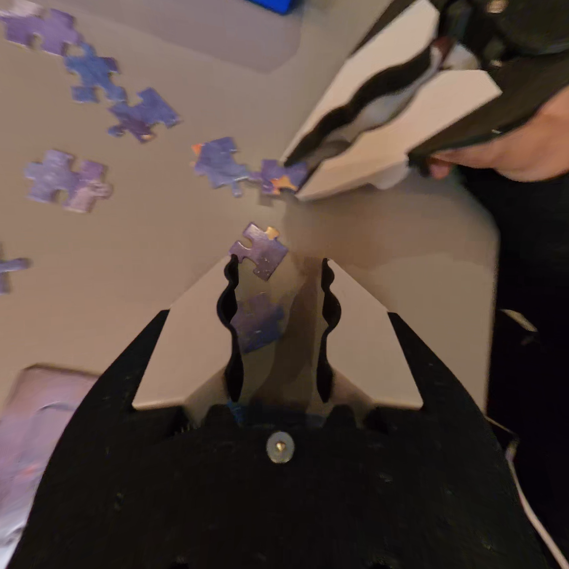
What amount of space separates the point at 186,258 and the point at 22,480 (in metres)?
0.126

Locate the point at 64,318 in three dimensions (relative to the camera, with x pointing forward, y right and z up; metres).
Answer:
(0.123, -0.113, -0.018)

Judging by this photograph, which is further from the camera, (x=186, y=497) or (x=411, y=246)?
(x=411, y=246)

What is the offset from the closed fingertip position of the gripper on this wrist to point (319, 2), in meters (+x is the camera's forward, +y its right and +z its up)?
(0.054, 0.031, 0.230)

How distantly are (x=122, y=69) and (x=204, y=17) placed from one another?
7.7 centimetres

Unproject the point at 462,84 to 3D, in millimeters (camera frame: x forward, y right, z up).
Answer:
(108, 81, 91)

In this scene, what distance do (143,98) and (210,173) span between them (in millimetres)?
62

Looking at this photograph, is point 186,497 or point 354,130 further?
point 354,130

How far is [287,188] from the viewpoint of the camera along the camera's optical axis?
171mm

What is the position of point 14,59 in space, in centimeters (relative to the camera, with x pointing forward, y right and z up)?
(13.5, -15.3, 12.7)

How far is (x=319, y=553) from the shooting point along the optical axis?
38 millimetres

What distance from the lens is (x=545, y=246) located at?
0.657 ft

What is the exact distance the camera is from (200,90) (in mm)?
164

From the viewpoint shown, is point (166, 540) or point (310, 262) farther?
point (310, 262)

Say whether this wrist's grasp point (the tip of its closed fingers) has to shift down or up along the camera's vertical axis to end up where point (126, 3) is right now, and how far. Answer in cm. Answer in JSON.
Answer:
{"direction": "up", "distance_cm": 17.2}

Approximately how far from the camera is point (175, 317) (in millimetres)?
89

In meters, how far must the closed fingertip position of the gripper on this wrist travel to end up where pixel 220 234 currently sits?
0.045

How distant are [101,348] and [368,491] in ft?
0.453

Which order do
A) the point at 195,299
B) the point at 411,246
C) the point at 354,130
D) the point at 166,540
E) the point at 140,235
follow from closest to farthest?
the point at 166,540 < the point at 195,299 < the point at 140,235 < the point at 354,130 < the point at 411,246

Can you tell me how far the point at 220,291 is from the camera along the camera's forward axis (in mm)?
102

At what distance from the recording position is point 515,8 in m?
0.098

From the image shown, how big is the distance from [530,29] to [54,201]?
234 mm

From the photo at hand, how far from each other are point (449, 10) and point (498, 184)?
0.437 ft

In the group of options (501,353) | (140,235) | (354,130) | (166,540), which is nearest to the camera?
(166,540)

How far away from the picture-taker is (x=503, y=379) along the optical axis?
0.233 meters

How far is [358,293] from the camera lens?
0.340ft

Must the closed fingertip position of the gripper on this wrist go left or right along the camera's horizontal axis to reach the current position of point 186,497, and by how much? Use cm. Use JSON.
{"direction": "left", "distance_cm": 1.8}
